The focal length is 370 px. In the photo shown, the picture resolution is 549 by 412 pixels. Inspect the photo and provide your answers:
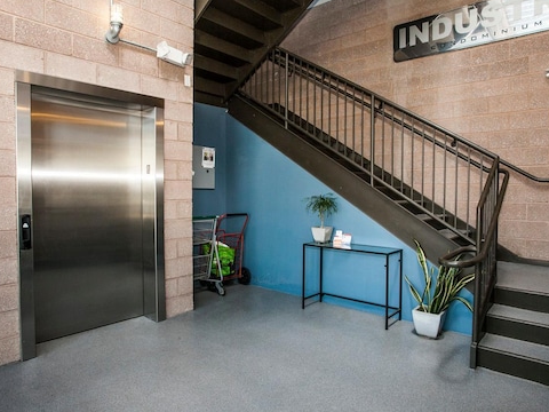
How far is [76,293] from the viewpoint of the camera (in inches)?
136

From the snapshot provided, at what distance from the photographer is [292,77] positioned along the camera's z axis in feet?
18.2

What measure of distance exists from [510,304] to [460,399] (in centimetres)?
115

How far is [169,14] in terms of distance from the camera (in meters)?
3.67

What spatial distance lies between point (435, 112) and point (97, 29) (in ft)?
12.2

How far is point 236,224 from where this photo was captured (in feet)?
17.8

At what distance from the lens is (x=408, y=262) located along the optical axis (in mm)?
3747

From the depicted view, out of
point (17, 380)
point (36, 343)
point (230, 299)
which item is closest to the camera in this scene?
point (17, 380)

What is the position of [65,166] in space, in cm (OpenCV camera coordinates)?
(-188, -36, 332)

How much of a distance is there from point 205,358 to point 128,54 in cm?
278

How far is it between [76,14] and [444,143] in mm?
3904

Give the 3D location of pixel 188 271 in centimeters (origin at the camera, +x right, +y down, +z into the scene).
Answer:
(-94, 71, 401)

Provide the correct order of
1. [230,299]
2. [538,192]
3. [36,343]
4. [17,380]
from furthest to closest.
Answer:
[230,299]
[538,192]
[36,343]
[17,380]

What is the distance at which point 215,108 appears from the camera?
5.40 metres

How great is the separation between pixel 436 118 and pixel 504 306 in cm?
231

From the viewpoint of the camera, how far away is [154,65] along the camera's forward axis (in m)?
3.59

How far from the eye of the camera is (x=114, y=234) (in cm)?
369

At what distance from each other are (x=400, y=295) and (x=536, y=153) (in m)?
2.03

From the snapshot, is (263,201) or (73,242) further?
(263,201)

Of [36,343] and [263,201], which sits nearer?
[36,343]

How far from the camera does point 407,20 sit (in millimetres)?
4558

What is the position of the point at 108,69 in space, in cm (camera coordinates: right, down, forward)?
(-148, -122, 326)

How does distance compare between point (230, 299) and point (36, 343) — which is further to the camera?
point (230, 299)
